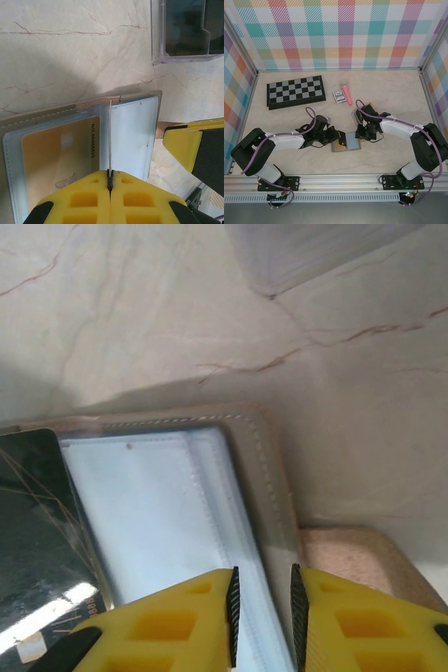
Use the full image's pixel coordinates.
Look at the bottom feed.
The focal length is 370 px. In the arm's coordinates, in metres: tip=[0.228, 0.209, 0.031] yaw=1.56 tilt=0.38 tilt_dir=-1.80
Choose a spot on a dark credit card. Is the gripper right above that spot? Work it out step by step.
Dark credit card: pixel (11, 532)
Spot straight below the gripper: (276, 564)
Error right in the picture ≈ -0.084 m
Error up in the picture ≈ 0.001 m
Picture right, in the arm's axes = (cos(yaw), sin(yaw)) = (cos(1.56), sin(1.56)) = (0.011, 1.000)
Picture up, in the arm's axes = (-sin(yaw), cos(yaw)) = (-1.000, 0.011)
Move = error right · picture right + error up · picture up = -0.084 · (0.011, 1.000) + 0.001 · (-1.000, 0.011) = (-0.002, -0.084) m
Target = tip + move = (0.228, 0.209) + (-0.002, -0.084) = (0.226, 0.125) m
Distance to move = √((-0.002)² + (-0.084)²) = 0.084 m
Lined up (within 0.02 m)? 0.084 ≥ 0.02, so no
